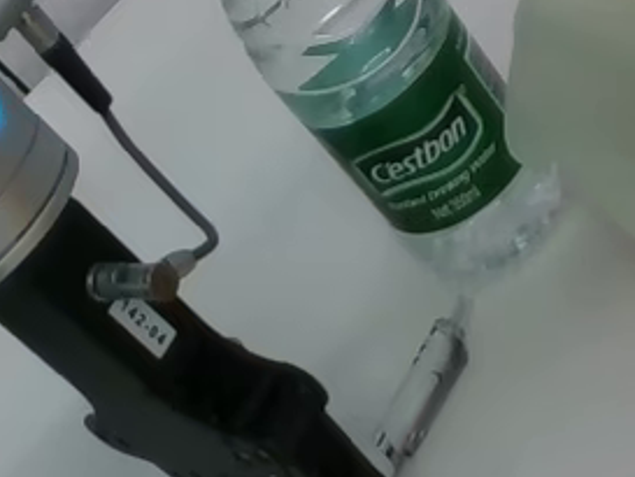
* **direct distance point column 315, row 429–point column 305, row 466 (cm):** 1.0
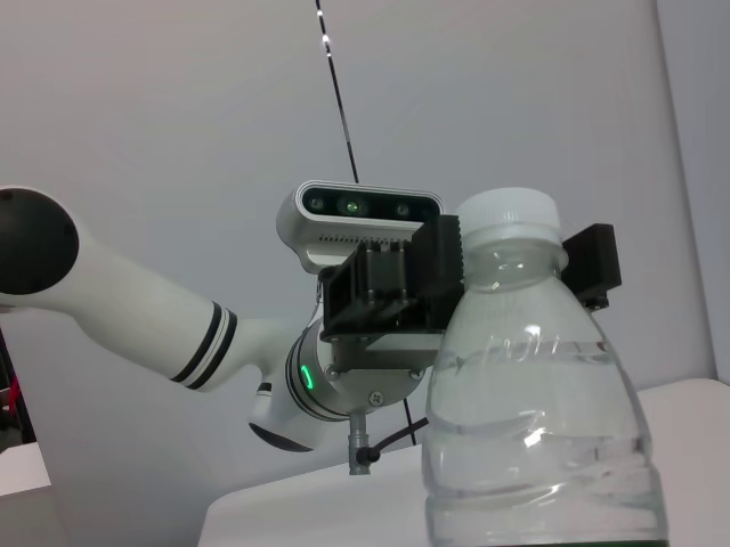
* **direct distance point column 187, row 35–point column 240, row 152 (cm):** 12.2
